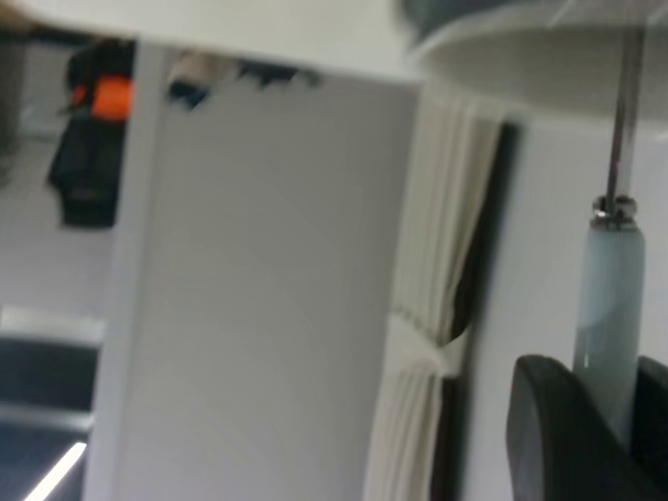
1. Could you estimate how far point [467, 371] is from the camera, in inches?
48.8 inches.
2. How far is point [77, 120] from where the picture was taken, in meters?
The camera is 3.123 meters from point [77, 120].
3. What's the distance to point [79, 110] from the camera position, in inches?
Its depth is about 122.5 inches.
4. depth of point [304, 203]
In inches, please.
That's 59.3 inches.
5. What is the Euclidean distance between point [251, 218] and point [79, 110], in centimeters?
Around 201.4 centimeters, point to point.
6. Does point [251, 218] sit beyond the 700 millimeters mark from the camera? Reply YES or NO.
YES.
